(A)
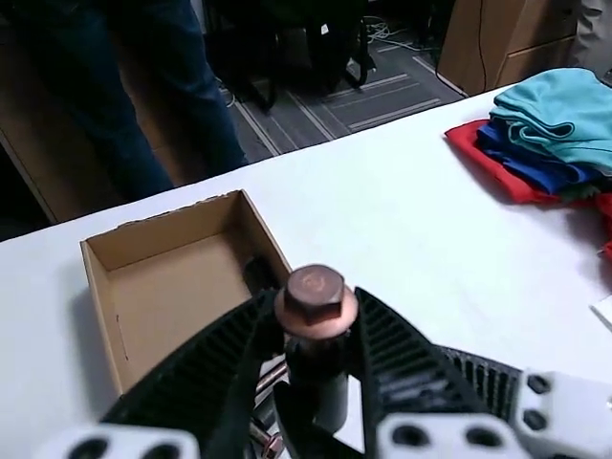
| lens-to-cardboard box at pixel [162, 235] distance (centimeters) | 42.5 |
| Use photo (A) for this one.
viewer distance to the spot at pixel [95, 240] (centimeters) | 39.3 |
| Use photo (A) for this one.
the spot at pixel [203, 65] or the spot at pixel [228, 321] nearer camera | spot at pixel [228, 321] |
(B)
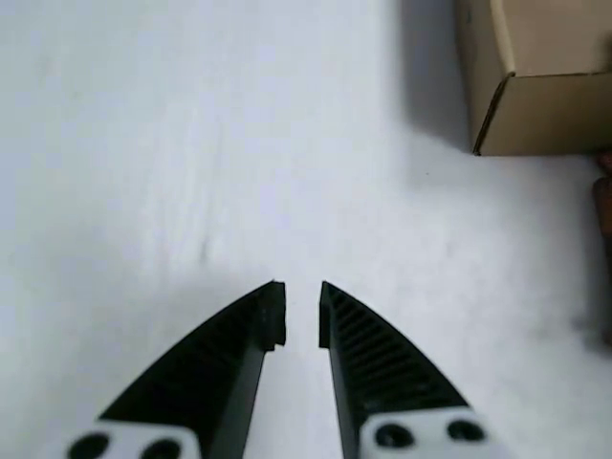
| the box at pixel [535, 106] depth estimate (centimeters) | 18.3 |
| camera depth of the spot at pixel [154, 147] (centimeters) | 24.6 |
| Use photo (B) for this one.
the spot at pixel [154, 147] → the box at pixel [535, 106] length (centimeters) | 19.4 |
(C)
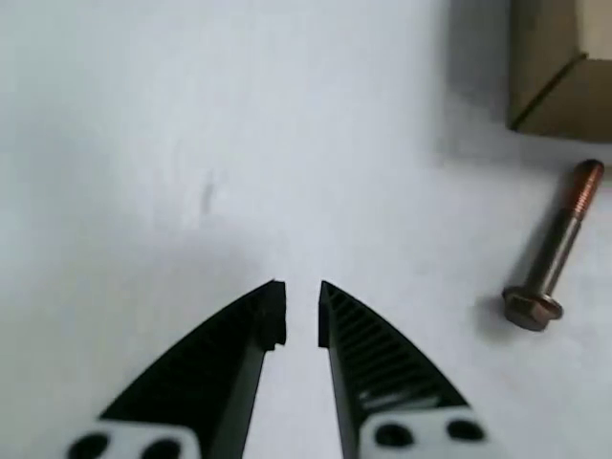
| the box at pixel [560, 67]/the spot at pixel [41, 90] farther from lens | spot at pixel [41, 90] |
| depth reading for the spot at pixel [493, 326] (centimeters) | 17.2 |
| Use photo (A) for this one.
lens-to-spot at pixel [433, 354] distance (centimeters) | 9.9 |
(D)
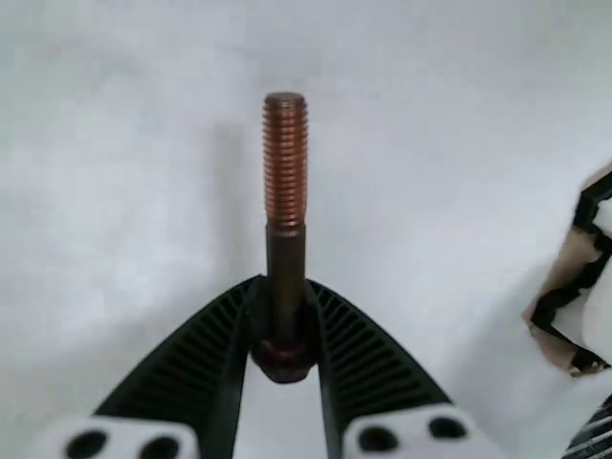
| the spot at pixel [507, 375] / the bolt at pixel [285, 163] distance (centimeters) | 18.6 |
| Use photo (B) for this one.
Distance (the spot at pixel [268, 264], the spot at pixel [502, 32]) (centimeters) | 14.1 |
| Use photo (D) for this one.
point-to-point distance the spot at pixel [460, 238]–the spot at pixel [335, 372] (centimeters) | 9.5 |
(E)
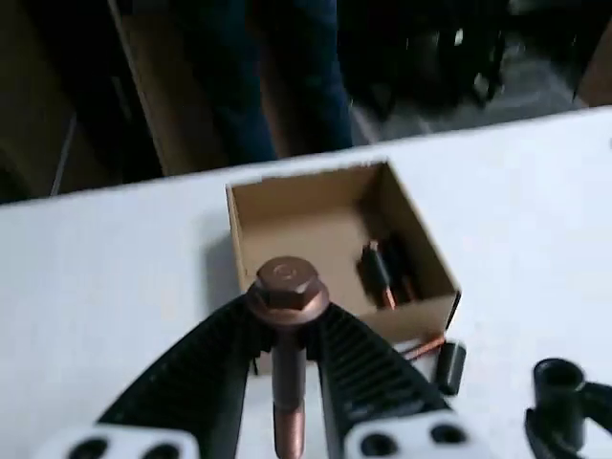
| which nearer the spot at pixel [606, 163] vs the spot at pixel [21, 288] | spot at pixel [21, 288] |
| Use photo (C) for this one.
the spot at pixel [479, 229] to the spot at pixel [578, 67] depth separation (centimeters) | 2.8 |
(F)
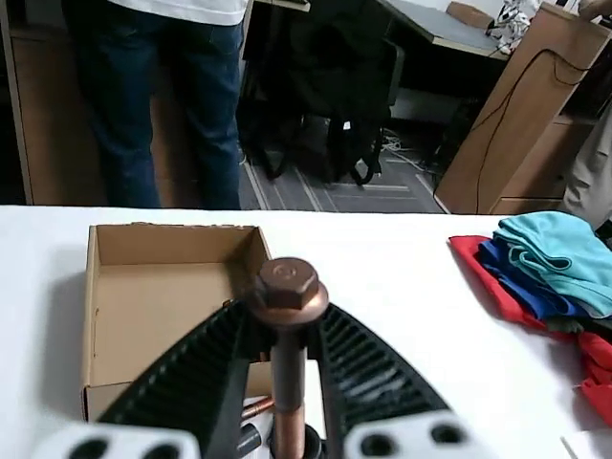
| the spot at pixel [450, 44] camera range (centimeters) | 179.5 |
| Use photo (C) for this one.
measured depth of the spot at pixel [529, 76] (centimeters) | 19.1 |
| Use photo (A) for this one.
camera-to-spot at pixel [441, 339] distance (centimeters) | 37.8 |
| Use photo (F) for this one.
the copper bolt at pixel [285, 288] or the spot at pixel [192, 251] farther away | spot at pixel [192, 251] |
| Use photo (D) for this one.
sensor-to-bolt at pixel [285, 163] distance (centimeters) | 10.4 |
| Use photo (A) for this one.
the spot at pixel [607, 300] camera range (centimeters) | 40.4 |
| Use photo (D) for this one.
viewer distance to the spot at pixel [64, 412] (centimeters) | 14.0 |
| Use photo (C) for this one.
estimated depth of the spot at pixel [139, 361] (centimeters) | 17.8 |
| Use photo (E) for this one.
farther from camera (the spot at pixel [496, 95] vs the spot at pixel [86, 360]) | spot at pixel [496, 95] |
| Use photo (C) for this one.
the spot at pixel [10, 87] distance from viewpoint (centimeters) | 22.3 |
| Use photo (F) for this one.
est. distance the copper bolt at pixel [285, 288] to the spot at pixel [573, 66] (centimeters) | 181.8 |
